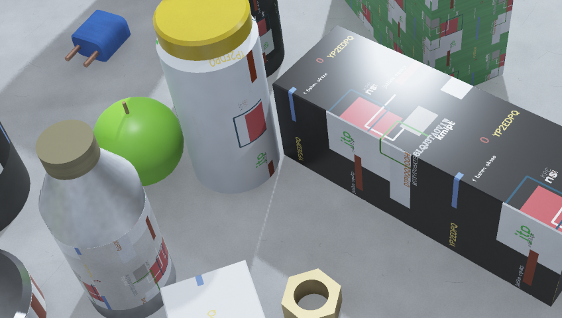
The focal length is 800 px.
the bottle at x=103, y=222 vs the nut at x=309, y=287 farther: the nut
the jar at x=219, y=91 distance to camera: 46.6cm
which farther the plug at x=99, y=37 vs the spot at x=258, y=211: the plug at x=99, y=37
